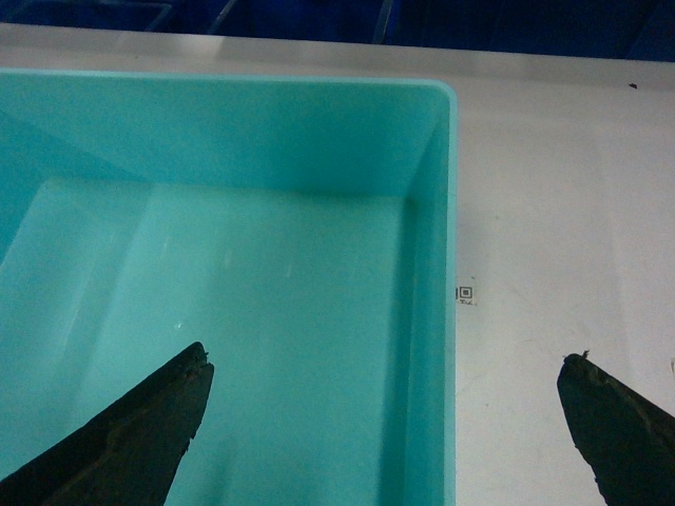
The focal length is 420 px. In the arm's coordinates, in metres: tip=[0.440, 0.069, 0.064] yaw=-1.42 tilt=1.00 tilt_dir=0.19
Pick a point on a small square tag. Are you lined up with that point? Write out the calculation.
Small square tag: at (464, 294)
Spot straight below the gripper: (379, 426)
Gap right in the picture ≈ 0.057 m
Gap up in the picture ≈ 0.079 m
Picture right, in the arm's axes = (cos(yaw), sin(yaw)) = (cos(-1.42), sin(-1.42)) = (0.150, -0.989)
Picture up, in the arm's axes = (-sin(yaw), cos(yaw)) = (0.989, 0.150)
Move = gap right × picture right + gap up × picture up = 0.057 × (0.150, -0.989) + 0.079 × (0.989, 0.150) = (0.087, -0.045) m
Goal = tip + move = (0.440, 0.069) + (0.087, -0.045) = (0.527, 0.024) m
Distance to move = √(0.087² + (-0.045)²) = 0.098 m
Lined up (within 0.02 m)? 0.098 ≥ 0.02, so no
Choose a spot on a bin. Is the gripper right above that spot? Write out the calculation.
Bin: at (450, 317)
Spot straight below the gripper: (379, 426)
Gap right in the picture ≈ 0.028 m
Gap up in the picture ≈ 0.029 m
Picture right, in the arm's axes = (cos(yaw), sin(yaw)) = (cos(-1.42), sin(-1.42)) = (0.150, -0.989)
Picture up, in the arm's axes = (-sin(yaw), cos(yaw)) = (0.989, 0.150)
Move = gap right × picture right + gap up × picture up = 0.028 × (0.150, -0.989) + 0.029 × (0.989, 0.150) = (0.033, -0.023) m
Goal = tip + move = (0.440, 0.069) + (0.033, -0.023) = (0.473, 0.046) m
Distance to move = √(0.033² + (-0.023)²) = 0.040 m
Lined up (within 0.02 m)? 0.040 ≥ 0.02, so no
